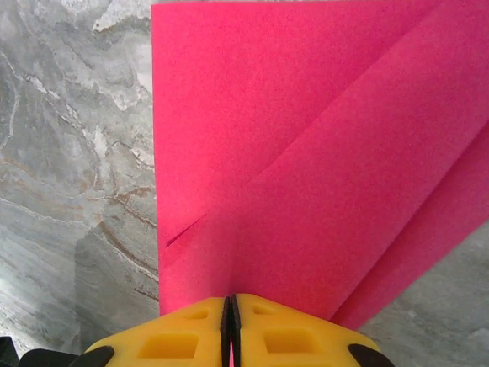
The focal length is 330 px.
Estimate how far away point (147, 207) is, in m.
0.101
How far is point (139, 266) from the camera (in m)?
0.112
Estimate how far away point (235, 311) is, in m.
0.080
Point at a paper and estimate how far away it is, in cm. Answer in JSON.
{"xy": [317, 122], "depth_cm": 6.9}
